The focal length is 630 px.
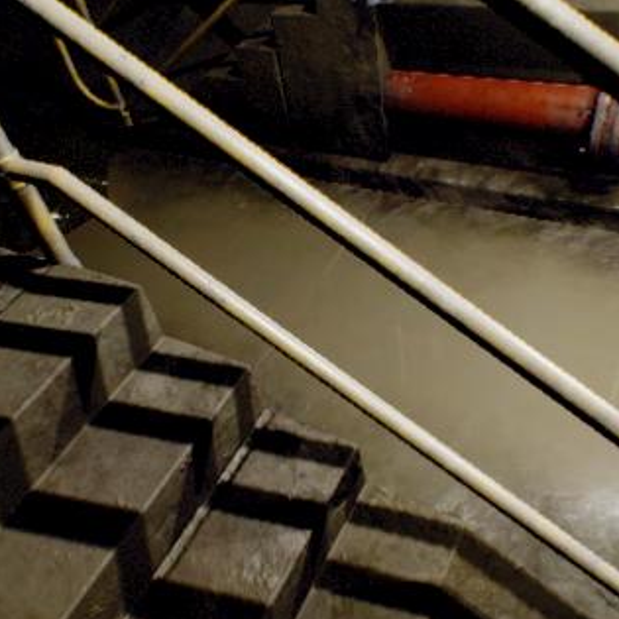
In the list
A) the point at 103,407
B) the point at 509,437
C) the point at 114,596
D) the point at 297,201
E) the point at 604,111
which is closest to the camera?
the point at 297,201

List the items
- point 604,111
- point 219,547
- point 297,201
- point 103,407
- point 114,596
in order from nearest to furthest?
point 297,201 → point 114,596 → point 219,547 → point 103,407 → point 604,111

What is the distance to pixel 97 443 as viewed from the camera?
4.33ft

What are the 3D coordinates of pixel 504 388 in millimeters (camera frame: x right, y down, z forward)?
(689, 280, 2232)

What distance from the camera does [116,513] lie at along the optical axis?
1.20 meters

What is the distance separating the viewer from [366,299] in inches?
104

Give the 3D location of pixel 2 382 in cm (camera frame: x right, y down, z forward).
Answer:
(-61, 15, 126)

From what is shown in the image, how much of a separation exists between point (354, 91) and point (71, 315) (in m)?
1.99

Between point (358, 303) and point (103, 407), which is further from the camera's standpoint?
point (358, 303)

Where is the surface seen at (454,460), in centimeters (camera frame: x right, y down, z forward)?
(29, 31, 127)

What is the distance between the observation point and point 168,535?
4.21ft

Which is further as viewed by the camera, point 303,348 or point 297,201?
point 303,348

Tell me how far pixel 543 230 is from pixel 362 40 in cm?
114

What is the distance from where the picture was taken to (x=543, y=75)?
2686mm

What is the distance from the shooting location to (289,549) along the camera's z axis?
1.26 m

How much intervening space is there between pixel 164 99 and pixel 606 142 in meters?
2.03

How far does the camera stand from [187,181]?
353 centimetres

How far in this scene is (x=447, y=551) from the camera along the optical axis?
4.52ft

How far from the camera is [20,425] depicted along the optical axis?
47.3 inches

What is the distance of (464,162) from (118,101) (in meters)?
2.08

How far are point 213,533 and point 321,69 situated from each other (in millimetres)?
2264

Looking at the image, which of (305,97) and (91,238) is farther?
(91,238)

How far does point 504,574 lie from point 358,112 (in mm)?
2204
